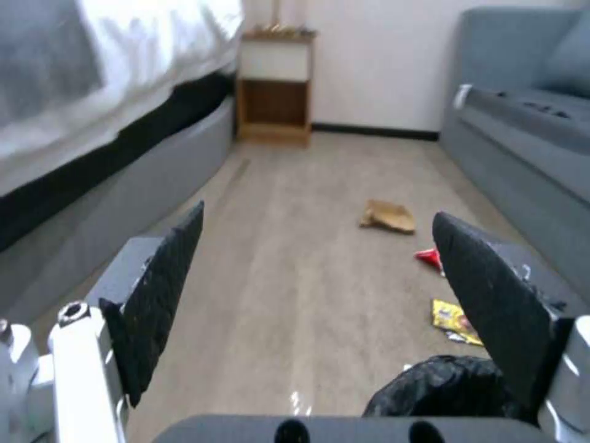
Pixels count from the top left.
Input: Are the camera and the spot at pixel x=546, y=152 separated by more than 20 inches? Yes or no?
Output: yes
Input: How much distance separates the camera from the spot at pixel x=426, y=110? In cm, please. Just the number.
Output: 187.0
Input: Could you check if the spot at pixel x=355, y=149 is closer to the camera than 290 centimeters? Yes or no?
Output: yes
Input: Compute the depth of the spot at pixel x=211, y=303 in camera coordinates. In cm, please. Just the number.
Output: 72.4
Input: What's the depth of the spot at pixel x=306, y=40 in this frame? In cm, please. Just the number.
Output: 151.0
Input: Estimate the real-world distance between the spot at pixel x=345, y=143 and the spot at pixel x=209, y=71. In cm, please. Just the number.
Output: 85.2
